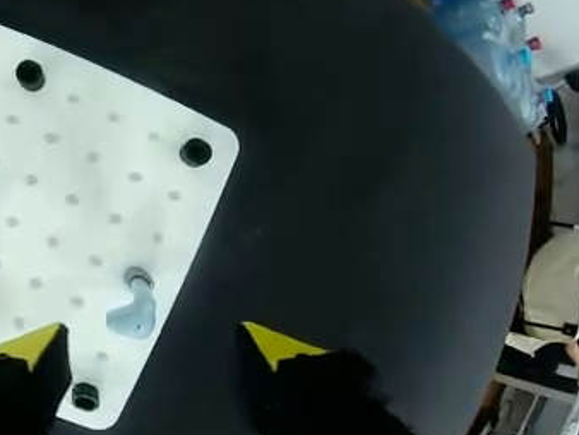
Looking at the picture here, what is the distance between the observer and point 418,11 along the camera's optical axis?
0.26m

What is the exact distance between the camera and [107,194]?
13.6 cm

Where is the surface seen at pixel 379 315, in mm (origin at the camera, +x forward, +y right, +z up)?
(223, 61, -61)

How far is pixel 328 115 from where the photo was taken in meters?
0.20

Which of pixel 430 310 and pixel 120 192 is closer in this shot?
pixel 120 192

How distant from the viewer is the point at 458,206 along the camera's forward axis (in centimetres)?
26.6

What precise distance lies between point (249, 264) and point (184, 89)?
3.51 inches

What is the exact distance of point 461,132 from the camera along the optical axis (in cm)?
27.3

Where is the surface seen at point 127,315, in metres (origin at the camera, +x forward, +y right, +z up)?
(0.112, -0.054, -0.035)

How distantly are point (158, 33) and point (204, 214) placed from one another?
0.09m

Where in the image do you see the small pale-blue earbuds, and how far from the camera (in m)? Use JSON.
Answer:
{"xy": [134, 307], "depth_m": 0.115}

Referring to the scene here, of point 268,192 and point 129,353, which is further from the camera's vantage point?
point 268,192

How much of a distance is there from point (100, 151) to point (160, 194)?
0.105 ft

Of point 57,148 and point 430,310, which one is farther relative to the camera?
point 430,310

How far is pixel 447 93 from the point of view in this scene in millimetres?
265

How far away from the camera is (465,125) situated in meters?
0.28

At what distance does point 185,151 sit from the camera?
0.15 m

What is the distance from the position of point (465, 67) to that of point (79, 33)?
308 millimetres
